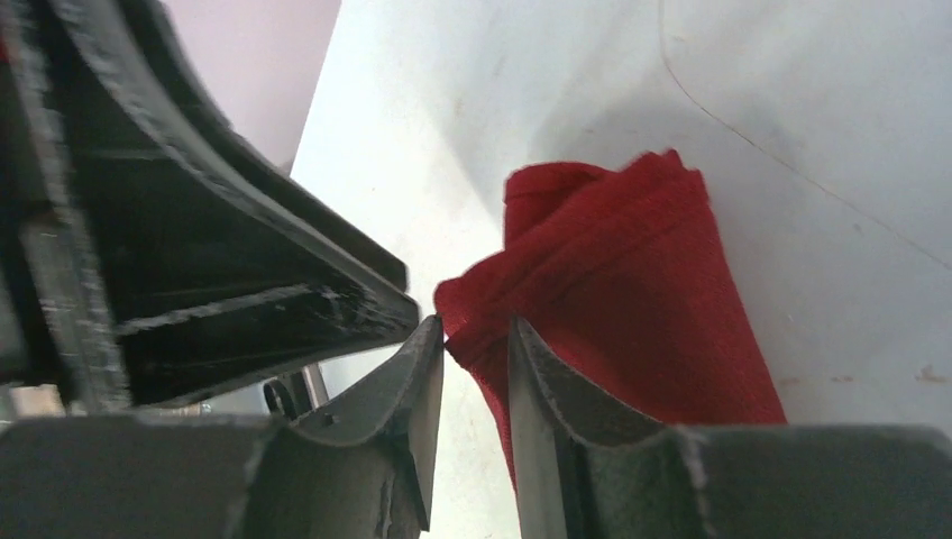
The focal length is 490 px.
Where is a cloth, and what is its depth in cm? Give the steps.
Location: (610, 270)
Edge pixels: (458, 363), (727, 269)
Apparent size = sqrt((727 - 458)**2 + (363 - 269)**2) = 285 px
True size ~ 7.9 cm
Depth = focal length * true size / apparent size = 490 * 7.9 / 285 = 13.6 cm
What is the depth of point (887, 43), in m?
0.10
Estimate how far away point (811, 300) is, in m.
0.12
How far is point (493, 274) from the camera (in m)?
0.14
